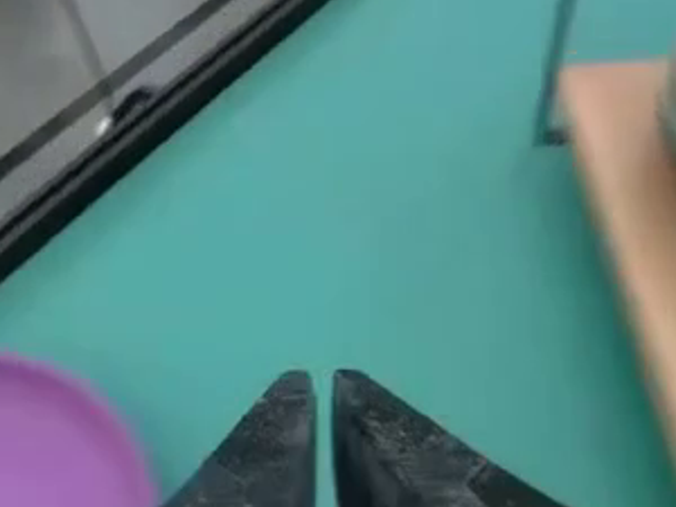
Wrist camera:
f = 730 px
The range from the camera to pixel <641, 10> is 0.49 metres.
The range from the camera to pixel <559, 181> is 0.39 metres.
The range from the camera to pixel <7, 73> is 2.00 metres.
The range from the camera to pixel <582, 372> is 0.31 metres.
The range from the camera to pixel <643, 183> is 0.32 metres.
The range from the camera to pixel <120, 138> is 0.41 metres.
